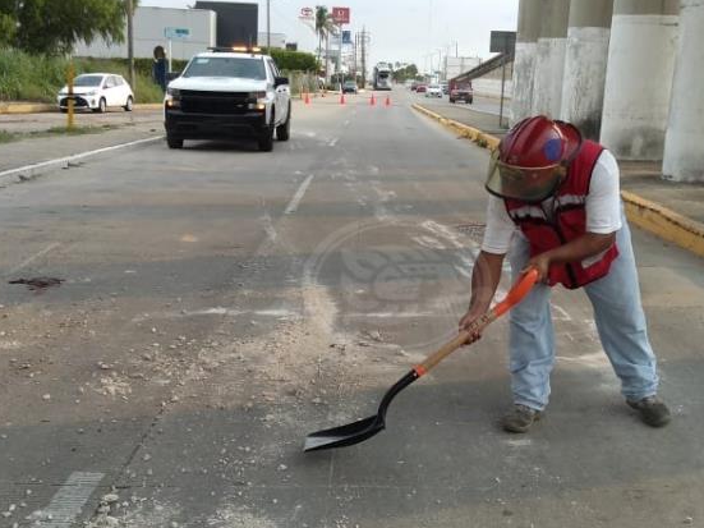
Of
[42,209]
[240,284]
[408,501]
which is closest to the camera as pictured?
[408,501]

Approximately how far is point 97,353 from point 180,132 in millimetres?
13432

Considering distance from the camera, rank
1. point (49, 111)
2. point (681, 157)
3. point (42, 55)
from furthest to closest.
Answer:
point (42, 55)
point (49, 111)
point (681, 157)

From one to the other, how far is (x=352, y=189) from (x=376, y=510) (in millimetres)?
9914

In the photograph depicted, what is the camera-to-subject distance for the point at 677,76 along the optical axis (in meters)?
12.7

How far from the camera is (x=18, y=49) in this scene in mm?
43062

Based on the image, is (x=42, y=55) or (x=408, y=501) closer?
(x=408, y=501)

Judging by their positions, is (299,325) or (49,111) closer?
(299,325)

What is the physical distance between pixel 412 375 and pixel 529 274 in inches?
27.6

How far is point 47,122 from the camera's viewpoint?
88.6ft

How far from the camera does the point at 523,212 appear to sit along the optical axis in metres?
4.02

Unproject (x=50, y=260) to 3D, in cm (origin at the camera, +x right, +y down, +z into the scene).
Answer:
(-261, -3, 786)

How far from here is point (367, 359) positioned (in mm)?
5325

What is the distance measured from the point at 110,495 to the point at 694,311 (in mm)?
4698

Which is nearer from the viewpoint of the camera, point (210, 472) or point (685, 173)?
point (210, 472)

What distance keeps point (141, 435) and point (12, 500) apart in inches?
29.1

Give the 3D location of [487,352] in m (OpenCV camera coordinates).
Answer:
(0.85, 0.56, 5.58)

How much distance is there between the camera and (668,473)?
3825 millimetres

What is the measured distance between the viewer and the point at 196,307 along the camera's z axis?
21.1 feet

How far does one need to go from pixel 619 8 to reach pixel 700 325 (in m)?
11.6

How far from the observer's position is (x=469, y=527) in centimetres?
336

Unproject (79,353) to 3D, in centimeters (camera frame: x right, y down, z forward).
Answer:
(-161, 53, 535)

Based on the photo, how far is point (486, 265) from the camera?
419 centimetres
